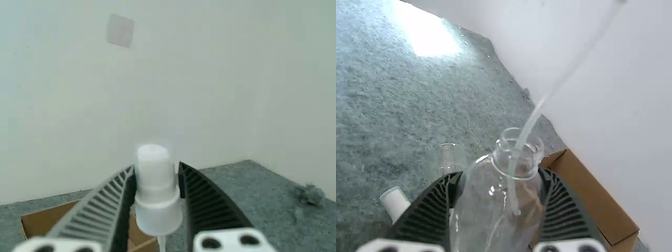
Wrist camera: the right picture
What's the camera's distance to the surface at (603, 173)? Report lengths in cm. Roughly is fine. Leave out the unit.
52

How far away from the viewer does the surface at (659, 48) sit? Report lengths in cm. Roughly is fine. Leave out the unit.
43

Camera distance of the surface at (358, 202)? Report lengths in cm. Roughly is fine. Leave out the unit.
19

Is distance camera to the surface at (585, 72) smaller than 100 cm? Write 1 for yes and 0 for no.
1

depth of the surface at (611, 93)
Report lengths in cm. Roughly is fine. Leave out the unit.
50

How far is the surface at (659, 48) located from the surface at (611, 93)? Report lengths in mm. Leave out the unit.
114

